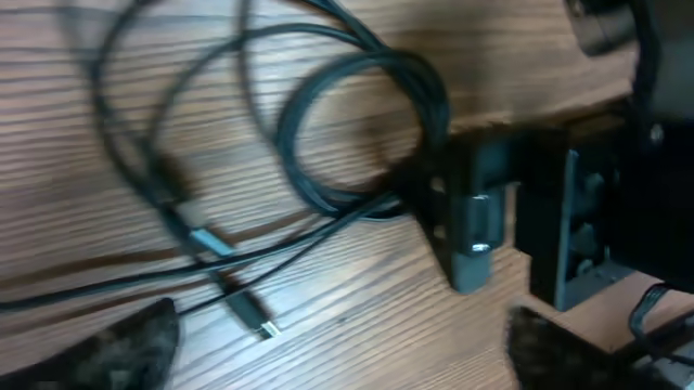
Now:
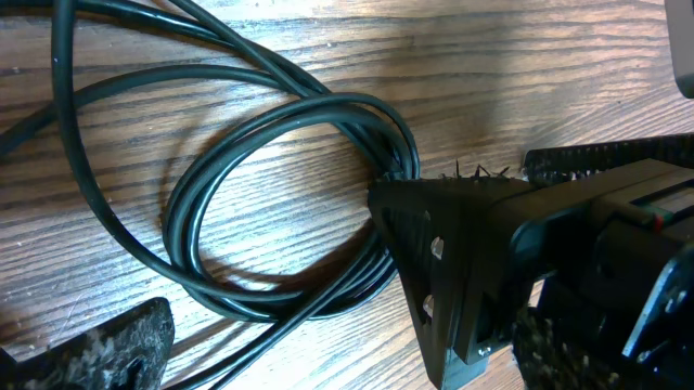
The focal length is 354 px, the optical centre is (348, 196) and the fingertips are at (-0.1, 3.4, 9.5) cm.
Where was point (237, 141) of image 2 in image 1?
[338, 67]
